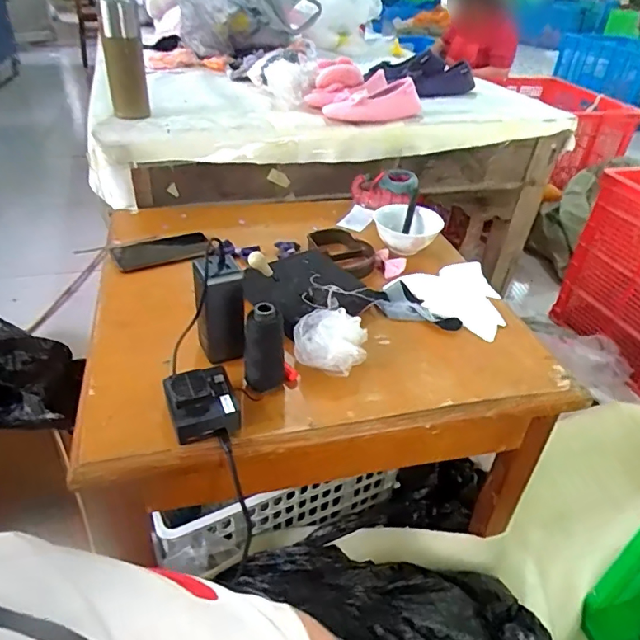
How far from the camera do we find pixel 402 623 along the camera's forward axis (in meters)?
0.72

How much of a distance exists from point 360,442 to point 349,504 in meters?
0.48

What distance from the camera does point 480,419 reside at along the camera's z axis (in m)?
0.63

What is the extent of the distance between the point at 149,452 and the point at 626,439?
1131mm

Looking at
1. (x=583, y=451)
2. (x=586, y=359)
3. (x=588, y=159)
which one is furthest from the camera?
(x=588, y=159)

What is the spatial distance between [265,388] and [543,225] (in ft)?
6.02

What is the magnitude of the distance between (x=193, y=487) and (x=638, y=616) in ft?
2.98

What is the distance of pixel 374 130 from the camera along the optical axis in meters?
1.05

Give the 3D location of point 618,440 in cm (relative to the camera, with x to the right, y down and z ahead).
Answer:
(70.8, 28.4, 120.3)

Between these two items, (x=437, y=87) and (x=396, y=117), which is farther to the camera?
(x=437, y=87)

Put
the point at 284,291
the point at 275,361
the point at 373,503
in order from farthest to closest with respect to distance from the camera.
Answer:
the point at 373,503
the point at 284,291
the point at 275,361

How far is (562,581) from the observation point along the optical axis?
97.3 cm

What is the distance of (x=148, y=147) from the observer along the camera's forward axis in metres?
0.92

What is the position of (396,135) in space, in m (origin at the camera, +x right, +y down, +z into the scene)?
(0.160, -0.387, 1.066)

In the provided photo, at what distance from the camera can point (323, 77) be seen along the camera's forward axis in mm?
1081

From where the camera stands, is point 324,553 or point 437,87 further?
point 437,87

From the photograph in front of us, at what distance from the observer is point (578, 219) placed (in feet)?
6.61

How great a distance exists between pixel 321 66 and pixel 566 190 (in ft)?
4.50

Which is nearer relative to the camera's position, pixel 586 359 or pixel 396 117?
pixel 396 117

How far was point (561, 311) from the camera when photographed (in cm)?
170.6

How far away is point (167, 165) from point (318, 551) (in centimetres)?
72.0

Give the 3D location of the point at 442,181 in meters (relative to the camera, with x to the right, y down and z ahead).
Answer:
(0.288, -0.325, 1.196)

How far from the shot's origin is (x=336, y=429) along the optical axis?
0.58 metres
